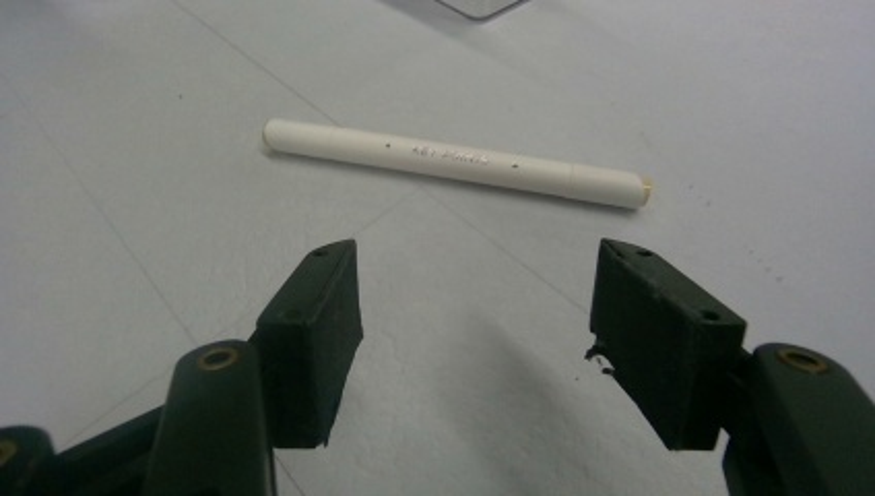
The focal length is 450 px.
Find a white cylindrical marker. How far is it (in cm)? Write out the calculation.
Location: (574, 180)
Edges: (264, 131), (649, 193)
Apparent span = √((649 - 264)² + (193 - 131)²) = 390 px
Physical span ≈ 14.5 cm
Distance = focal length × physical span / apparent span = 450 × 14.5 / 390 = 16.7 cm
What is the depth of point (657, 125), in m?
0.19
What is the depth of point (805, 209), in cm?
16.6
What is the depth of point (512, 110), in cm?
19.8
